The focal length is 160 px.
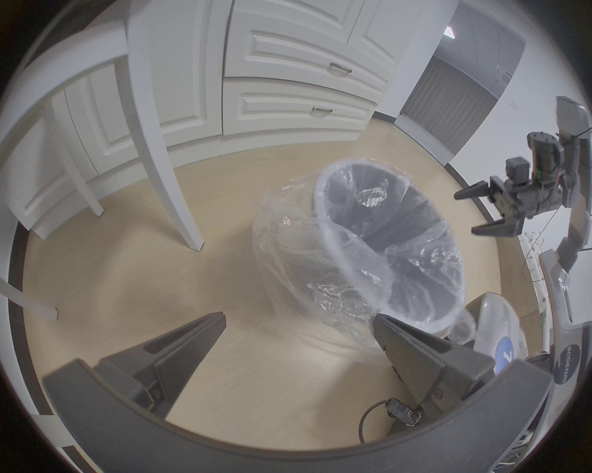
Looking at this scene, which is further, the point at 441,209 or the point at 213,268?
the point at 441,209

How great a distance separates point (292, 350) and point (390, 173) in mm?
357

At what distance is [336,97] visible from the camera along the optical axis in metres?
0.510

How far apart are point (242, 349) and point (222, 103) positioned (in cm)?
60.5

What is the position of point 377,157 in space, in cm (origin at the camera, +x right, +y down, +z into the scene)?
(49.0, -47.8, 82.6)

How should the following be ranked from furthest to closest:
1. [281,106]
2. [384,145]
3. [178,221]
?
1. [384,145]
2. [281,106]
3. [178,221]

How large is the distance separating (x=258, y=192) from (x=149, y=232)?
0.310 m

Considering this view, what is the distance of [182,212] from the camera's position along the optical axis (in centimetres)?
22.0

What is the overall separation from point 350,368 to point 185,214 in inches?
16.99

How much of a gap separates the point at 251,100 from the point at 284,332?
62.0 centimetres

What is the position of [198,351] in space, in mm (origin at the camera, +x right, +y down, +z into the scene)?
(-48, 56, 60)

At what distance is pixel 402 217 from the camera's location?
0.236 metres

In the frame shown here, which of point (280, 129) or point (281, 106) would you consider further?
point (280, 129)

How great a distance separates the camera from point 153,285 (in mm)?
253

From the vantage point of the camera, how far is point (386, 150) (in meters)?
0.949

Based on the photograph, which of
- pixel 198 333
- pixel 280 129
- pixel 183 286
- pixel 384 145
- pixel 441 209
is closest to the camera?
pixel 198 333

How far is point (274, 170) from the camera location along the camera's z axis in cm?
51.9

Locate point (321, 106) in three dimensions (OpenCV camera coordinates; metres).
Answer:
(0.106, -0.528, 0.527)

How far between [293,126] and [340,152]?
0.918ft

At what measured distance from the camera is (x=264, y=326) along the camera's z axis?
0.911 feet

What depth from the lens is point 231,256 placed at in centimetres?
33.3

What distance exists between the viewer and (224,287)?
29.7 cm

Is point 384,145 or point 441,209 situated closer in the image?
point 441,209
